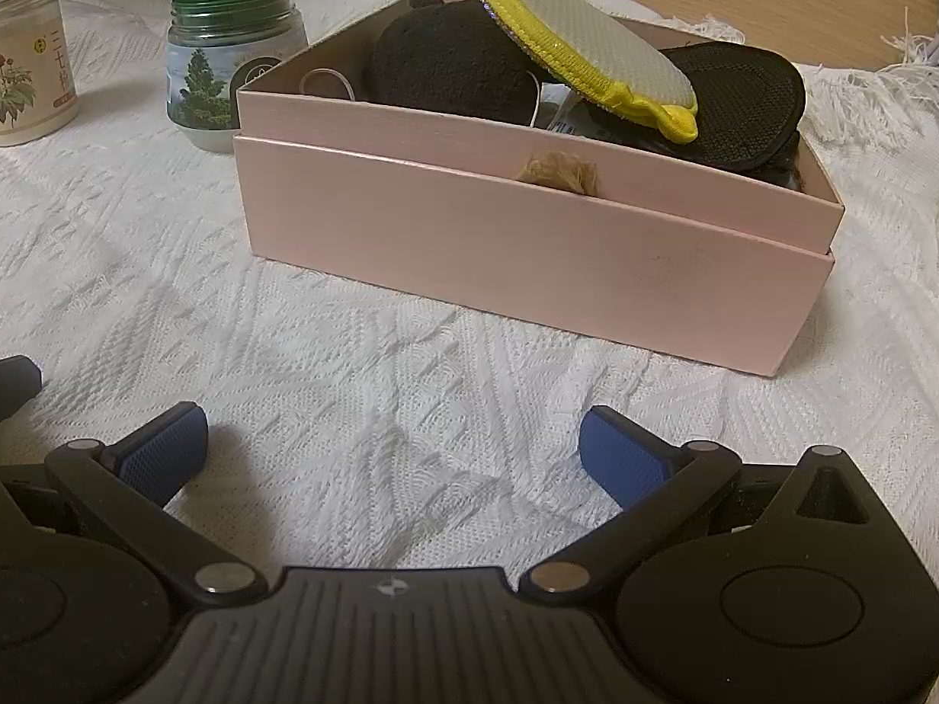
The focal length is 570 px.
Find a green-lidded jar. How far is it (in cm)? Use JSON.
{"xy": [225, 60], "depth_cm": 25.2}
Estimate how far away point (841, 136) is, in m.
0.253
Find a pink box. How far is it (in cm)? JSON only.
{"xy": [507, 251], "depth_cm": 17.1}
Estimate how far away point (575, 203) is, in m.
0.152
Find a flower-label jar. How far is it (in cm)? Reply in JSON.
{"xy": [16, 64], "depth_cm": 28.9}
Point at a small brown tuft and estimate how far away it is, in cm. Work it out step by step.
Position in the image: (556, 174)
Edges: (525, 164), (598, 179)
Span in the image = √((598 − 525)² + (179 − 164)²) = 75 px
Physical span ≈ 2.1 cm
Depth = focal length × physical span / span in the image = 570 × 2.1 / 75 = 16.0 cm
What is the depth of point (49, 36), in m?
0.300
